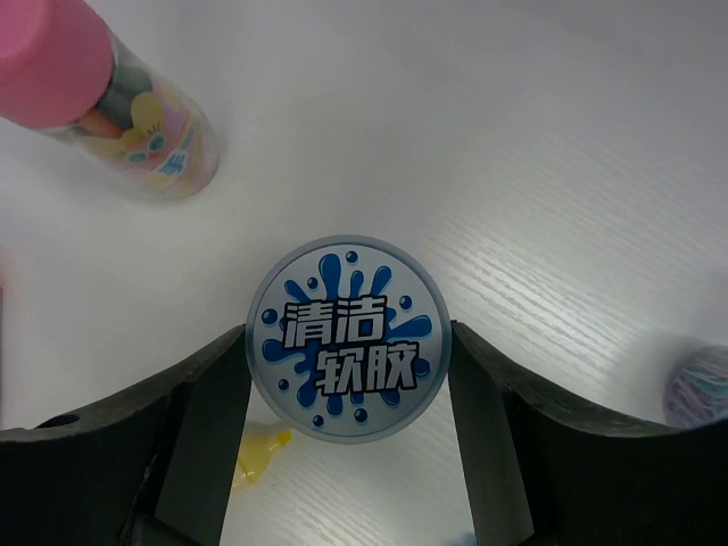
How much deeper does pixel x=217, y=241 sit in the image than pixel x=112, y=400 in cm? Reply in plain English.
Seen from the camera, pixel x=217, y=241 lies further off than pixel x=112, y=400 by about 13.3 centimetres.
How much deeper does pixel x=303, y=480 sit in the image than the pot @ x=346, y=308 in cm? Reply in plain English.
Seen from the camera, pixel x=303, y=480 lies further off than the pot @ x=346, y=308 by about 8.1 centimetres.
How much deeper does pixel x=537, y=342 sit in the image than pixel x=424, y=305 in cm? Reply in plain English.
Seen from the camera, pixel x=537, y=342 lies further off than pixel x=424, y=305 by about 8.4 centimetres.
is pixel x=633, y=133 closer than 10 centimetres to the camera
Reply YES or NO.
NO
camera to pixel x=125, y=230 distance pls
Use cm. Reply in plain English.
Pixel x=125, y=230 sits 22.1 centimetres from the camera.
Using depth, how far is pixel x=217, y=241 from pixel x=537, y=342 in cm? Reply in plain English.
The segment joining pixel x=217, y=241 and pixel x=537, y=342 has a length of 16.2 centimetres.
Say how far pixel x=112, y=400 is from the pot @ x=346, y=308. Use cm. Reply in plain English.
distance from pixel x=112, y=400 to the pot @ x=346, y=308 is roughly 6.4 centimetres
